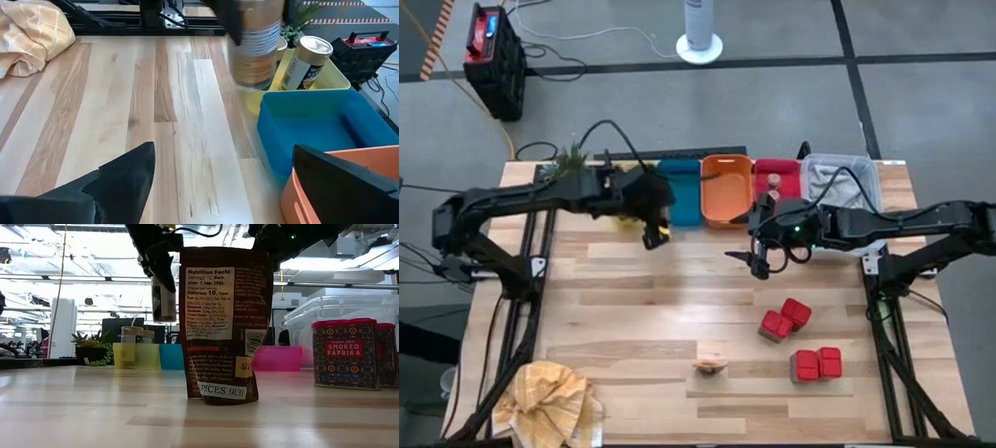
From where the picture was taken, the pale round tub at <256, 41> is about 21cm away.
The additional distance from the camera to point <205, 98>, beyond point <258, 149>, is 7cm.
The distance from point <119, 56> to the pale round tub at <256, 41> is 38cm.
